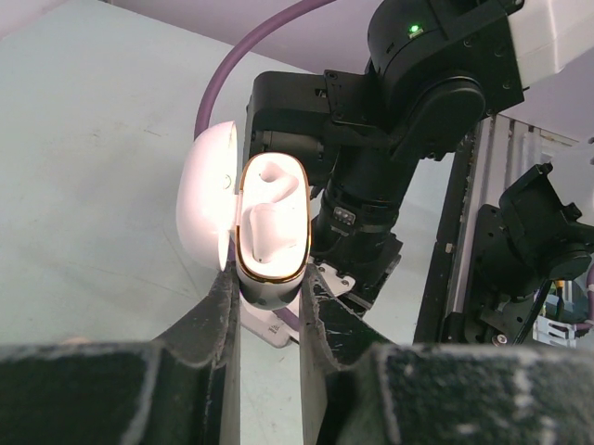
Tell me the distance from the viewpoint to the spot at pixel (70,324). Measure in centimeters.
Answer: 36 centimeters, roughly.
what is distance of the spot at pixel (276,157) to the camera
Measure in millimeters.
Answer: 135 millimeters, roughly.
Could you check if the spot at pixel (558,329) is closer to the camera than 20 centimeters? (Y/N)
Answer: N.
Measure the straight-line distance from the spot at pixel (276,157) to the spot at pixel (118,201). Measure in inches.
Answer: It comes to 15 inches.
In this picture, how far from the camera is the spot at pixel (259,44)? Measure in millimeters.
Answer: Approximately 699 millimeters.
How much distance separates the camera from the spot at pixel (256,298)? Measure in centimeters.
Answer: It's about 12 centimeters away.
